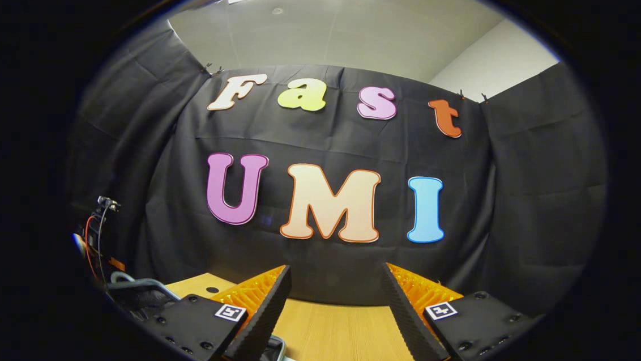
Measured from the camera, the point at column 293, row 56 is 195.9 centimetres away.
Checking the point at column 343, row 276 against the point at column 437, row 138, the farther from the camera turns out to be the point at column 437, row 138.
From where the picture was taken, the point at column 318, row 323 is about 46.8 centimetres away.
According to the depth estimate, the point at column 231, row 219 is 66.0 centimetres from the camera.
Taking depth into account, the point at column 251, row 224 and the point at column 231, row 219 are 9.0 centimetres apart.
